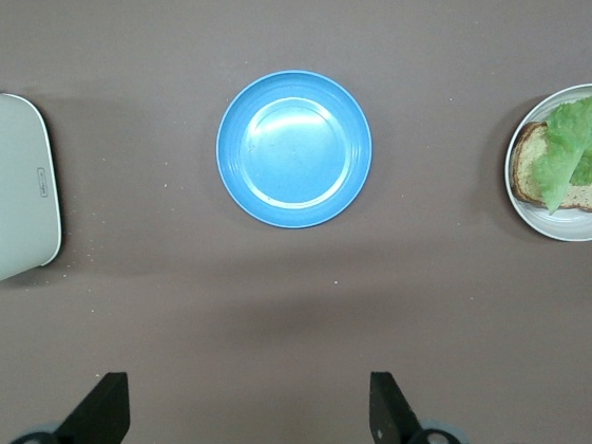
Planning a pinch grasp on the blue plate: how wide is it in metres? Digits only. 0.199
